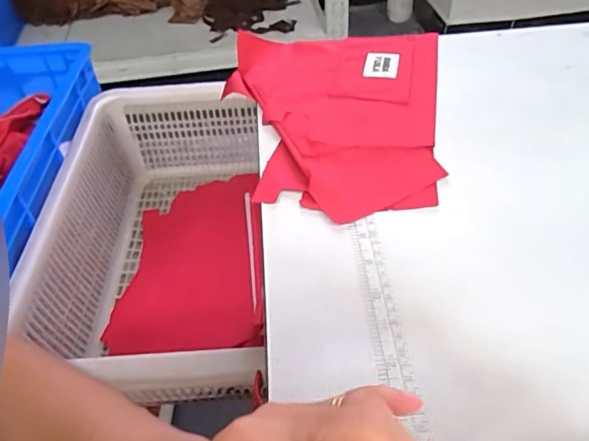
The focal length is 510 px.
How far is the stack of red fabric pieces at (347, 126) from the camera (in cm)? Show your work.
Opposite edges: (221, 95), (435, 95)
Physical span ≈ 20.4 cm
Span in the image = 435 − 221 = 214 px
Depth = focal length × physical span / span in the image = 510 × 20.4 / 214 = 48.6 cm
